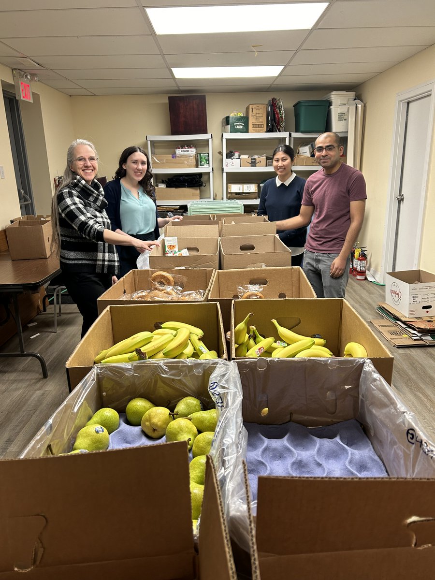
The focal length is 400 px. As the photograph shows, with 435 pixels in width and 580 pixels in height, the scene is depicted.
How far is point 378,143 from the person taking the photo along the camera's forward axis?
529 centimetres

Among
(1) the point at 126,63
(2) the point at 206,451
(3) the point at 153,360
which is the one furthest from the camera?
(1) the point at 126,63

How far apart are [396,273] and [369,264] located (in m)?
1.88

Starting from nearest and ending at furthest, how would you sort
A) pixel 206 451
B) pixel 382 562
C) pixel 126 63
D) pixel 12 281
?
pixel 382 562, pixel 206 451, pixel 12 281, pixel 126 63

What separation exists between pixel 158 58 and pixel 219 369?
3.84 metres

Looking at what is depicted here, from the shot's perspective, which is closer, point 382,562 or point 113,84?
point 382,562

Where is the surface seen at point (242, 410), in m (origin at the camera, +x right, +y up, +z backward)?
(0.07, -0.36, -1.17)

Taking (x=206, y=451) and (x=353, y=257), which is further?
(x=353, y=257)

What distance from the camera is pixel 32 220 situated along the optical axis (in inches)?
156

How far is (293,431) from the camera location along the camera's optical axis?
1152mm

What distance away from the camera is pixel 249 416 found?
120cm

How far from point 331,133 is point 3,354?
9.23 feet

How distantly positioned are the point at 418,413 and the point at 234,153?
4640mm

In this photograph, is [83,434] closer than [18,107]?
Yes

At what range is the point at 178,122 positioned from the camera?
5.91 metres

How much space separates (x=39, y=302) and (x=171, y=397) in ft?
11.5

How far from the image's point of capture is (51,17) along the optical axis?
110 inches

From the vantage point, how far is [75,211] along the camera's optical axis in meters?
2.20

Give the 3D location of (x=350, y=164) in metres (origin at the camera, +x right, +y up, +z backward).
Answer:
(1.93, 1.84, -5.77)

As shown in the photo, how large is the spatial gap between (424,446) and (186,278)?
59.6 inches

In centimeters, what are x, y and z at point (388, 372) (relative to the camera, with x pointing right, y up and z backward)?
(50, -24, -115)

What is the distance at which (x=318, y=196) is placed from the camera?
2.61 meters

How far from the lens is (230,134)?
5781 millimetres
